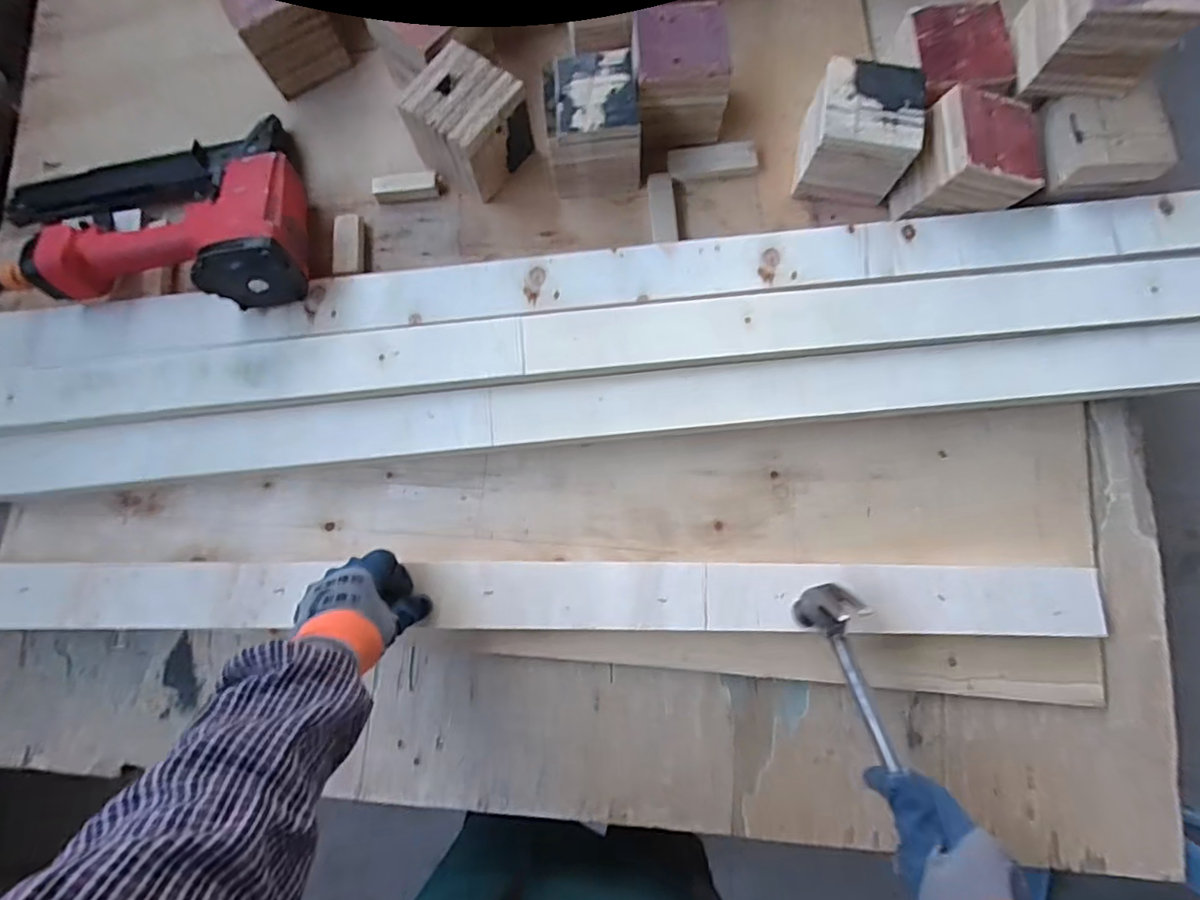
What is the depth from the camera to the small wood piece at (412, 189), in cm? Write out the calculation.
Edges: (371, 192), (443, 184)
Actual size parallel to the image plane ≈ 7.6 cm
Size in pixels = √((443 − 371)² + (192 − 184)²) = 72 px
Focal length ≈ 580 px
Distance from the camera = focal length × actual size ÷ size in pixels = 580 × 7.6 ÷ 72 = 61.2 cm
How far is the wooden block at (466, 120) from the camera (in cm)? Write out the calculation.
Edges: (419, 73), (520, 166)
Actual size parallel to the image plane ≈ 13.8 cm
Size in pixels = √((520 − 419)² + (166 − 73)²) = 137 px
Distance from the camera = focal length × actual size ÷ size in pixels = 580 × 13.8 ÷ 137 = 58.4 cm
